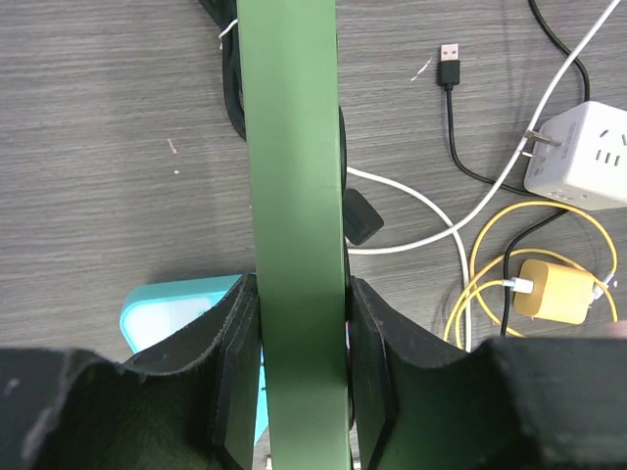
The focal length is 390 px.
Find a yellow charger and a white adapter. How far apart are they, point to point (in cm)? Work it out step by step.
Yellow charger: at (560, 298), depth ≈ 27.9 cm
White adapter: at (578, 170), depth ≈ 24.4 cm
Difference in the image plane ≈ 8.8 cm
Depth difference = 27.9 − 24.4 = 3.5 cm
Total distance = √(difference in the image plane² + depth difference²) = √(8.8² + 3.5²) = 9.5 cm
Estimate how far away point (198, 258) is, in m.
0.267
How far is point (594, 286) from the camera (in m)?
0.307
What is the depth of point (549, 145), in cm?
27.4
